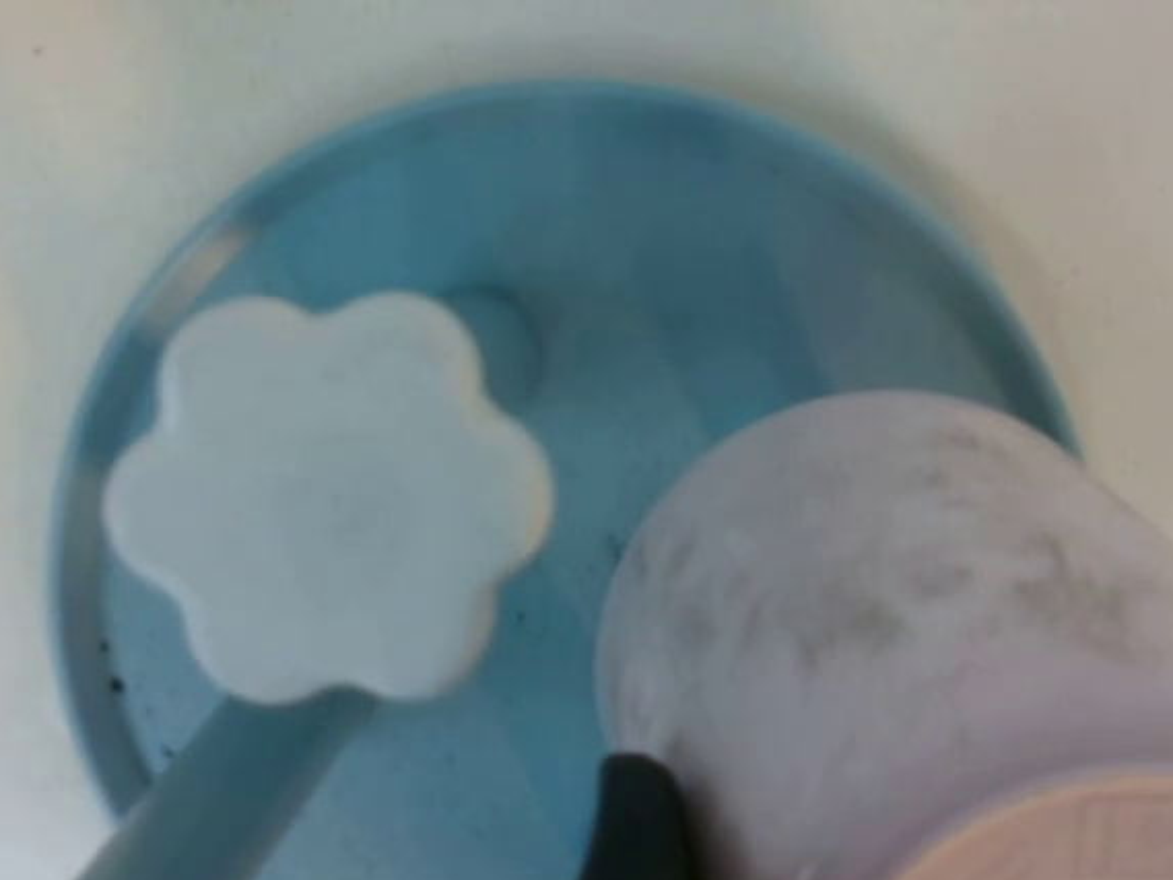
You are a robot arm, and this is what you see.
Jaw opening for the white flower cap at pixel (x=330, y=495)?
A: 242 millimetres
B: 65 millimetres
C: 125 millimetres
D: 34 millimetres
D
What is the depth value of the white flower cap at pixel (x=330, y=495)?
A: 25 millimetres
B: 48 millimetres
C: 13 millimetres
D: 92 millimetres
D
